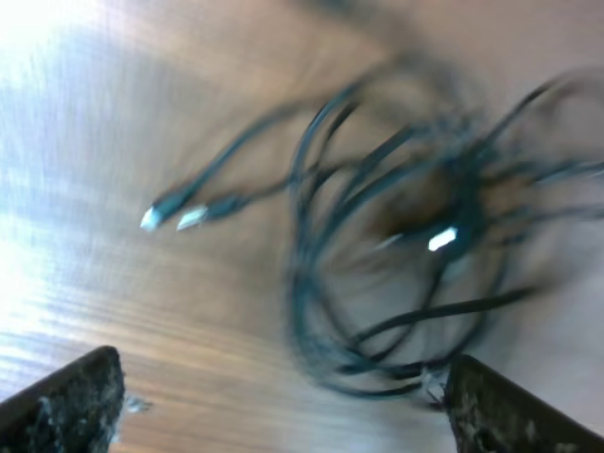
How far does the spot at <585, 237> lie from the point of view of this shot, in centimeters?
Somewhere near 25.5 centimeters.
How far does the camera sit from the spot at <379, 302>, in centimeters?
I'd estimate 24.1 centimeters.
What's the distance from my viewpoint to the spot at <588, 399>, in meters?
It's roughly 0.310 meters from the lens.
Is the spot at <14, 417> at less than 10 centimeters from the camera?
Yes.
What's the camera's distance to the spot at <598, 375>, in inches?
Close to 11.9 inches.
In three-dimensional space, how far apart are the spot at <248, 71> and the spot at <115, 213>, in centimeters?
About 9.2 centimeters.
